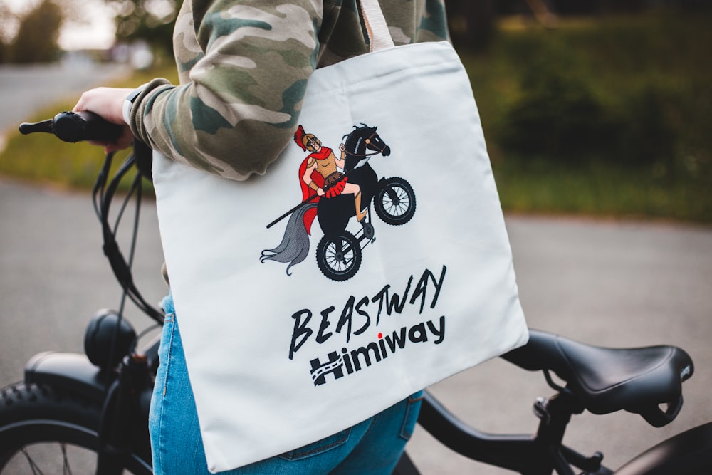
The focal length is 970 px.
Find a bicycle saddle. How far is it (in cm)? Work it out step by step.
Location: (611, 374)
Opposite edges: (503, 355), (681, 391)
Size in the image = √((681 − 503)² + (391 − 355)²) = 182 px
True size ≈ 26.6 cm
Depth = focal length × true size / size in the image = 970 × 26.6 / 182 = 141.8 cm
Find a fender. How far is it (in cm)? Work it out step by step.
Location: (69, 374)
Opposite edges: (25, 364), (110, 384)
Size in the image = √((110 − 25)² + (384 − 364)²) = 87 px
True size ≈ 14.4 cm
Depth = focal length × true size / size in the image = 970 × 14.4 / 87 = 160.6 cm
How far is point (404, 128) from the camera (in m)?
1.232
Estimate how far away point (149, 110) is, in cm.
118.8
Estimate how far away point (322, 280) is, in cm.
119.4
